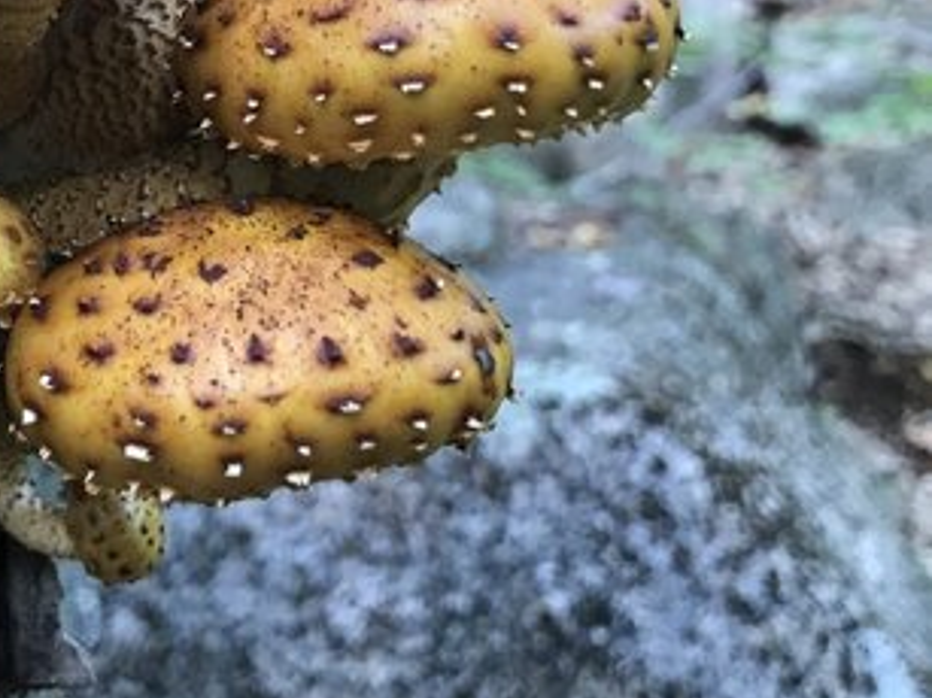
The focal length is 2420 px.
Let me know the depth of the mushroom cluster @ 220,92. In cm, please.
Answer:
Roughly 39.2 cm.
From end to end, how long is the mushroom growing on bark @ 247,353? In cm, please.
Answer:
close to 7.8 cm
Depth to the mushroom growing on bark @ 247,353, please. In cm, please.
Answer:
It's 37.0 cm away.
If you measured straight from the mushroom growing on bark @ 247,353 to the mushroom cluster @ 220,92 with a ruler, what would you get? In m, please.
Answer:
Somewhere around 0.046 m.
